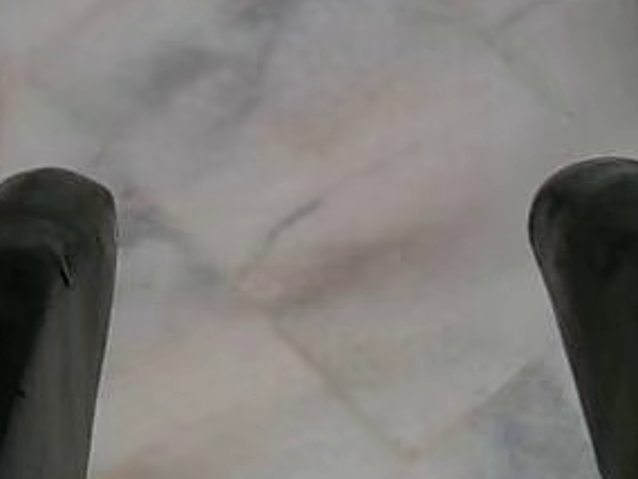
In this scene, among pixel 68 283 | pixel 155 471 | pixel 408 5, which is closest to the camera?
pixel 68 283

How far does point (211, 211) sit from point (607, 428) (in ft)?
2.02

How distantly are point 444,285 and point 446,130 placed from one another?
0.12 meters

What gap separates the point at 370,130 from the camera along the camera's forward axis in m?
0.65

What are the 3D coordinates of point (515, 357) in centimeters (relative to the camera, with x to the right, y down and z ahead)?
(14.3, 8.4, 68.5)

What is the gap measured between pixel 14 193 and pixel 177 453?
70.8 cm

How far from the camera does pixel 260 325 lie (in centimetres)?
71.6

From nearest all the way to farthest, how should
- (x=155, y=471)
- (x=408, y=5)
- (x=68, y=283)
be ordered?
(x=68, y=283), (x=408, y=5), (x=155, y=471)

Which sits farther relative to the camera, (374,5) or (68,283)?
(374,5)

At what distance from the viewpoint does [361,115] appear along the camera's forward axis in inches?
25.45

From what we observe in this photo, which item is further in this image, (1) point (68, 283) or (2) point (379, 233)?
(2) point (379, 233)

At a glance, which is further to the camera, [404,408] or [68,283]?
[404,408]

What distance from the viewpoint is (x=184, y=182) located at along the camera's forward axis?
688mm

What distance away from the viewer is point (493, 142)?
0.64 m

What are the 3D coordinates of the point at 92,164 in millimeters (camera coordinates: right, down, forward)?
(-176, -59, 697)

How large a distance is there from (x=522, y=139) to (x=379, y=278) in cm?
14.6

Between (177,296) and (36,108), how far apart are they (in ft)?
0.60

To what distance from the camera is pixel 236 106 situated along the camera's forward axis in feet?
2.17

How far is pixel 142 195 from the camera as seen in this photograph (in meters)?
0.70

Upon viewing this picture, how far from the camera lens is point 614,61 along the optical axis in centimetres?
60.4

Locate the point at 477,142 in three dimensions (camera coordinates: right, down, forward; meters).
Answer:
(0.111, -0.069, 0.638)

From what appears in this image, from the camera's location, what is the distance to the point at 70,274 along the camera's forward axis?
7.7 centimetres

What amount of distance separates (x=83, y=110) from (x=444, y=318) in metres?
0.31
